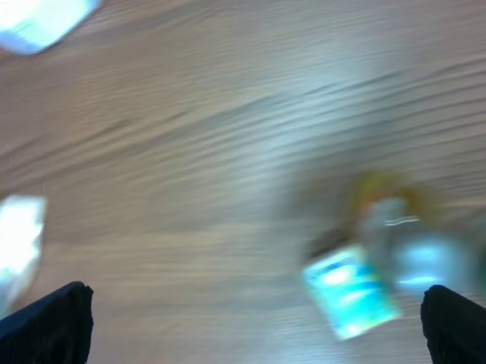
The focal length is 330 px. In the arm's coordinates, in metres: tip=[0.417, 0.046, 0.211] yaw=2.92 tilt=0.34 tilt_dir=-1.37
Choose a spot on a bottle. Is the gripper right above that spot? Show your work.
Bottle: pixel (23, 25)
Going straight down, the gripper lands at: (299, 189)
Error right in the picture ≈ -0.250 m
Error up in the picture ≈ 0.150 m
Picture right, in the arm's axes = (cos(yaw), sin(yaw)) = (cos(2.92), sin(2.92)) = (-0.976, 0.220)
Picture up, in the arm's axes = (-sin(yaw), cos(yaw)) = (-0.220, -0.976)
Move = error right · picture right + error up · picture up = -0.250 · (-0.976, 0.220) + 0.150 · (-0.220, -0.976) = (0.211, -0.201) m
Target = tip + move = (0.417, 0.046) + (0.211, -0.201) = (0.628, -0.155) m
Length of the move = √(0.211² + (-0.201)²) = 0.291 m
Lined up (within 0.02 m)? 0.291 ≥ 0.02, so no
